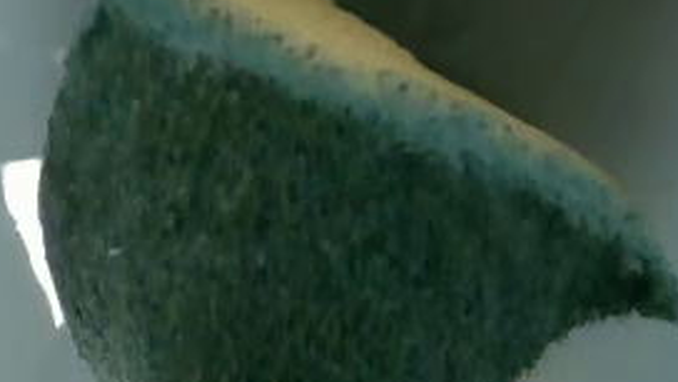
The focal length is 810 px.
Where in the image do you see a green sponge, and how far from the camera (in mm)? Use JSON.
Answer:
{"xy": [302, 255], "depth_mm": 66}

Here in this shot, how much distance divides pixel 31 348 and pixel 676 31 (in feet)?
0.30

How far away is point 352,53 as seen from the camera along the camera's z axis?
0.07 m

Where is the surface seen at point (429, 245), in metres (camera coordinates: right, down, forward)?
(0.007, 0.004, 0.067)

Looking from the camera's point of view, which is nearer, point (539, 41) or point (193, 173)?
point (193, 173)

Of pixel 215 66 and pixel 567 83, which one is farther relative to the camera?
pixel 567 83

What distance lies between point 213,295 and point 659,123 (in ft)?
0.21

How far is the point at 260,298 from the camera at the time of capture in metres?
0.07

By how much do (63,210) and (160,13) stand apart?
0.02m

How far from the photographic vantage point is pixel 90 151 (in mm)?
72

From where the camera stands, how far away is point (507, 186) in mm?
67

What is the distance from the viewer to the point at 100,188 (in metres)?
0.07

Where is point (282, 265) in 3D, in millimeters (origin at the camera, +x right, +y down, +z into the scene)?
(-5, 6, 66)

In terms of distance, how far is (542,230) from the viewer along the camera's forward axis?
67mm

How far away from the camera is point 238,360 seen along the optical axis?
68 mm

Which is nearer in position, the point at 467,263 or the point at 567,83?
the point at 467,263

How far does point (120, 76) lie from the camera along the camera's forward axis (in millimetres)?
70
